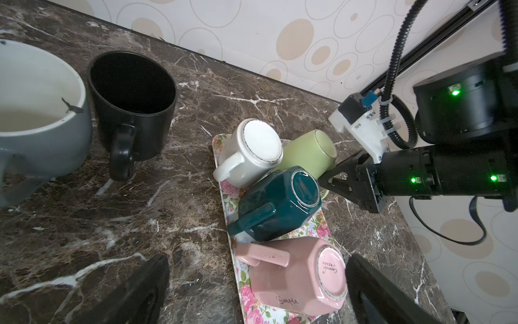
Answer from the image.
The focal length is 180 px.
If I nudge the pink mug at [297, 269] away from the grey mug at [45, 143], which way does it travel in the photo, right or left? Answer in JSON.
=> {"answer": "right"}
Imagine wiping the image blank with a sideways stroke beginning at the right border. Does the black mug at [132, 85] vanish ahead of the centre point? Answer in JSON.
=> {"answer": "no"}
Scanning the camera image from right to left, does the pink mug at [297, 269] show up earlier than the gripper? Answer in JSON.
=> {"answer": "yes"}
Which way should the camera pan to push the grey mug at [45, 143] out of the frame as quickly as possible: left or right? Answer in JSON.
=> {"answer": "right"}
Would the green mug at [310, 152] need a longer hook than the grey mug at [45, 143] to pull it in to the camera? Answer in JSON.
=> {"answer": "yes"}
If the camera image is displayed rotated a half-turn, which side, left or right, would the black mug at [132, 85] be on relative to the white mug at [251, 154]? Answer in JSON.
=> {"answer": "right"}
